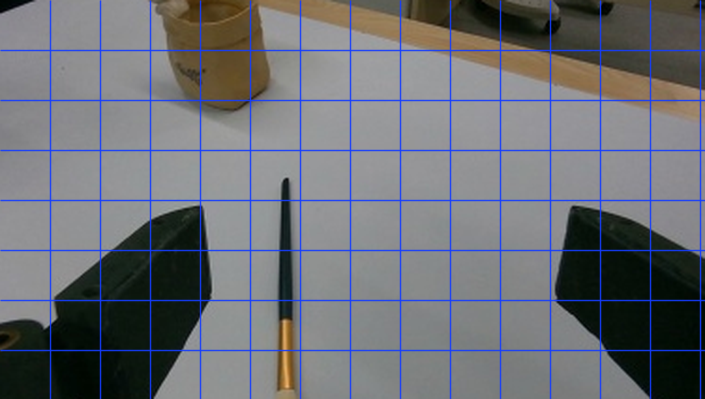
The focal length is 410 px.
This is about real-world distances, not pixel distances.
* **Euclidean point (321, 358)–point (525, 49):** 0.405 m
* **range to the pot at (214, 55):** 0.304 m
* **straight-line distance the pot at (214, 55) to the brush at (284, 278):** 0.182 m
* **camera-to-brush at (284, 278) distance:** 0.231 m
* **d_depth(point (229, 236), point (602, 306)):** 0.170 m
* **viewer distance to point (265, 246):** 0.251 m
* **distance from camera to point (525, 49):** 0.451 m
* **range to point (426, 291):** 0.229 m
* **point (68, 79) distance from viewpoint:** 0.380 m
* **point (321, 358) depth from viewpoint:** 0.204 m
